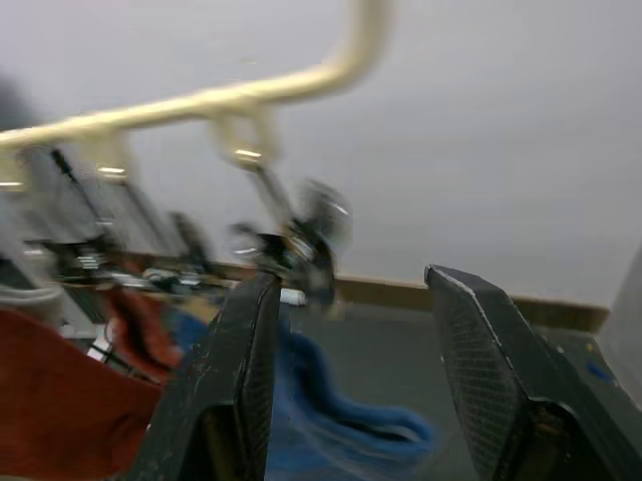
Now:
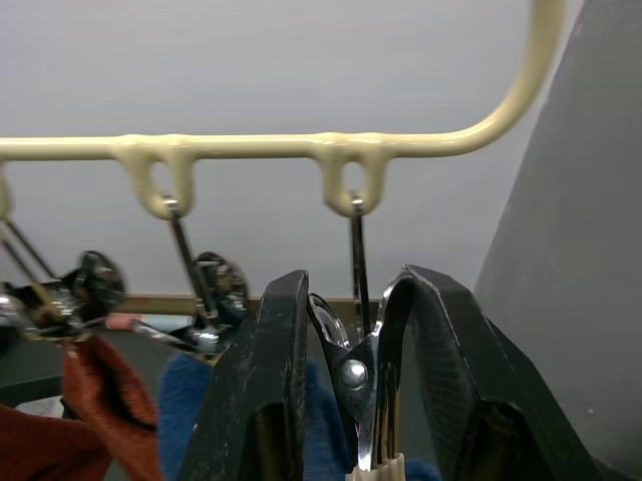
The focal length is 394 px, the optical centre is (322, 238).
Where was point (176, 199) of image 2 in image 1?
moved
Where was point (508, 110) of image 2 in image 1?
moved
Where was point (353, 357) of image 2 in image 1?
on the gripper
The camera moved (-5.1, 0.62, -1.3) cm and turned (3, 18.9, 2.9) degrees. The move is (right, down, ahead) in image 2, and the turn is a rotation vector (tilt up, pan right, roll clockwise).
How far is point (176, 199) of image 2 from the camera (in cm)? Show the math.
Same point in image 1: it moved, so can't triangulate
Depth by eye ≈ 13.1 cm
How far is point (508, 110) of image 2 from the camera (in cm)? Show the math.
Same point in image 1: it moved, so can't triangulate
Depth by eye ≈ 11.0 cm
